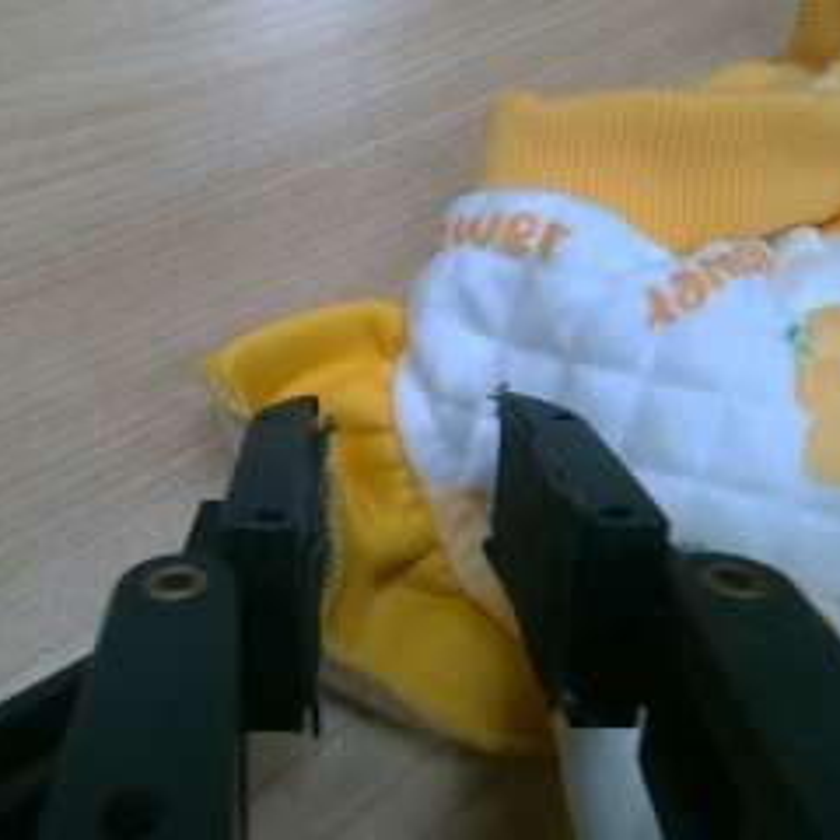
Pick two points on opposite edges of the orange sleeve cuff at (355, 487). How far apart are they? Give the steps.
Physical size ~ 5.9 cm
Edges: (292, 315), (446, 736)
Size in pixels = sqrt((446 - 292)**2 + (736 - 315)**2) = 448 px
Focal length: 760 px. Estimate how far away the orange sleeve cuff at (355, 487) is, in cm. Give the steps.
Distance from the camera = focal length * physical size / size in pixels = 760 * 5.9 / 448 = 10.0 cm
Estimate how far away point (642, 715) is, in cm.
7.4
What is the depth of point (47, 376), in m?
0.122
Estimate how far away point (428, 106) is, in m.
0.154
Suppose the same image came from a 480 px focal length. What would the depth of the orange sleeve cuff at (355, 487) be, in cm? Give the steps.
Distance from the camera = focal length * physical size / size in pixels = 480 * 5.9 / 448 = 6.3 cm
